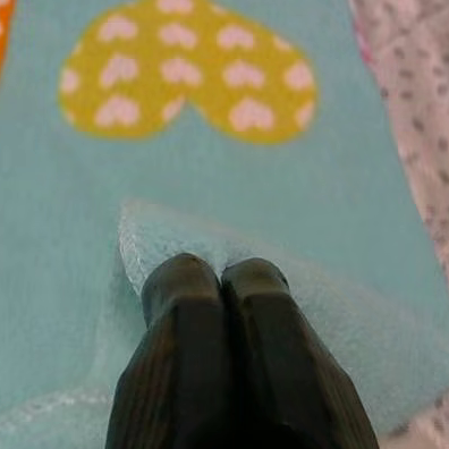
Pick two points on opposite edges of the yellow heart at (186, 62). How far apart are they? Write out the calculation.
Actual size ≈ 12.2 cm
Endpoints: (68, 58), (309, 67)
Size in the image = sqrt((309 - 68)^2 + (67 - 58)^2) = 241 px
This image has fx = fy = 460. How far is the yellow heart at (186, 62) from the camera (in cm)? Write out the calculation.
Distance = focal length * actual size / size in the image = 460 * 12.2 / 241 = 23.3 cm
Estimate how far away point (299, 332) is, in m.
0.07
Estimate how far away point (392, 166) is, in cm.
20.9
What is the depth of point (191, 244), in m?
0.17
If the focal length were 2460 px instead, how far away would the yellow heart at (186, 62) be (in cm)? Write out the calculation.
Distance = focal length * actual size / size in the image = 2460 * 12.2 / 241 = 124.5 cm
